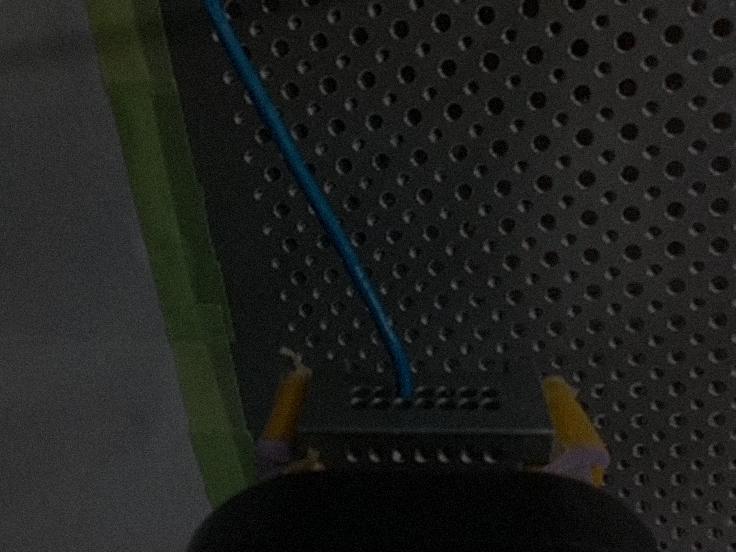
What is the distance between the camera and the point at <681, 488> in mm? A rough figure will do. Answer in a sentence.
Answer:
Its depth is about 386 mm.
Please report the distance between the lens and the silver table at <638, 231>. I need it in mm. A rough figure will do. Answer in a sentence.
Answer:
That's 336 mm.
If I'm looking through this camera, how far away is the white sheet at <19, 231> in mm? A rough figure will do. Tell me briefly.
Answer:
Looks like 442 mm.
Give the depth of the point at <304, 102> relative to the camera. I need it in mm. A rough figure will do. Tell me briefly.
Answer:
353 mm or so.
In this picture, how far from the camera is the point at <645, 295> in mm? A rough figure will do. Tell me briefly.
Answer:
Somewhere near 347 mm.
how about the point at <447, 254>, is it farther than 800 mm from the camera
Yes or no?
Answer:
no
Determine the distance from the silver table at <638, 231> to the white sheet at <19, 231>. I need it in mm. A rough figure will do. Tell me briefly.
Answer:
Looks like 362 mm.
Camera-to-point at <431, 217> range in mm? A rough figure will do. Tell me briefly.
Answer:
Roughly 360 mm from the viewpoint.
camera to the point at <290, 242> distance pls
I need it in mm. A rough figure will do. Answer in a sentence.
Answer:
Its depth is about 391 mm.
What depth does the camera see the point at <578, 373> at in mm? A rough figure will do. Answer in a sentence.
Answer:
The point at <578, 373> sits about 377 mm away.
